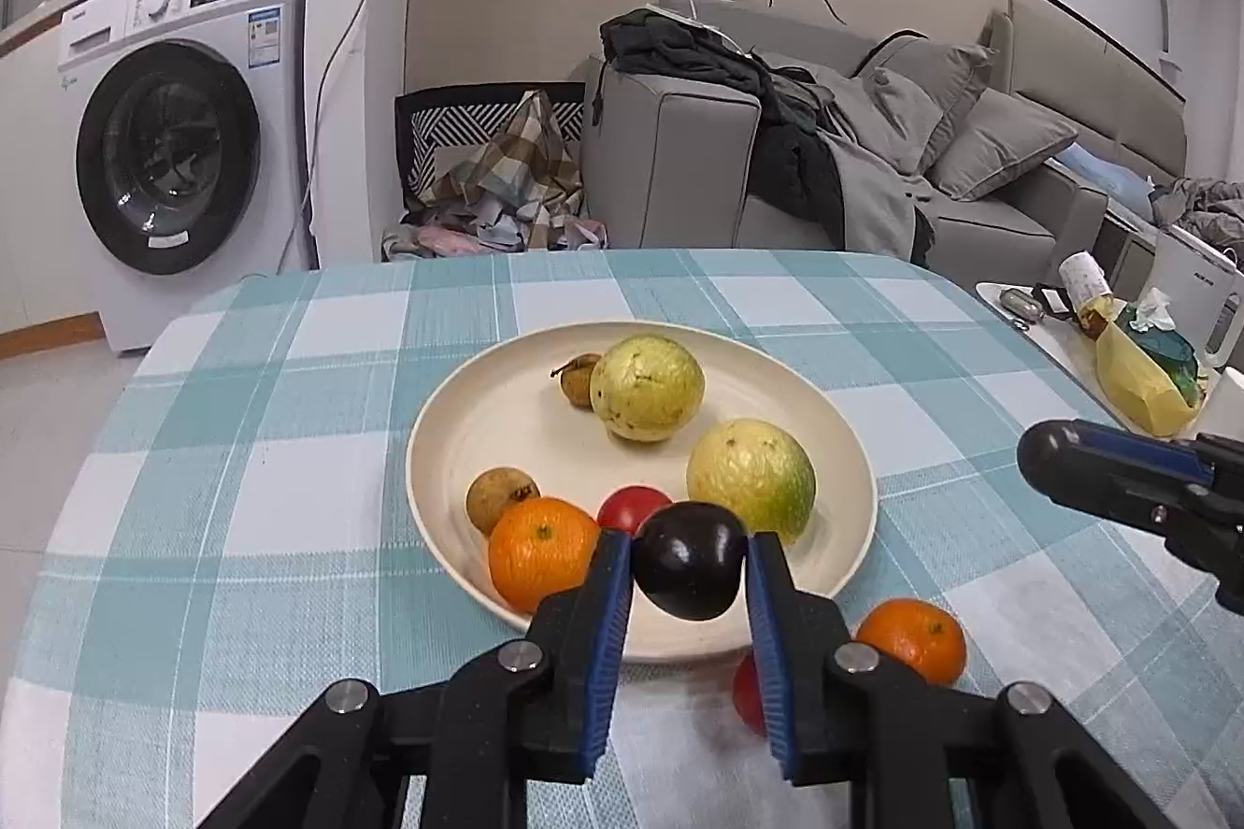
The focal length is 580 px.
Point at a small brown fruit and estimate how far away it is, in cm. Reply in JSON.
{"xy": [577, 378], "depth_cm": 27.1}
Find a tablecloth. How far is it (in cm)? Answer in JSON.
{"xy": [235, 521], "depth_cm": 18.9}
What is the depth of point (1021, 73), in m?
1.543
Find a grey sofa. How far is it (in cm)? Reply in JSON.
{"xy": [977, 236], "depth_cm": 117.4}
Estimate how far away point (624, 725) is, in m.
0.163
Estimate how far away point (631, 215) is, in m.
1.027
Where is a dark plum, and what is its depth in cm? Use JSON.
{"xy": [688, 572], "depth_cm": 11.2}
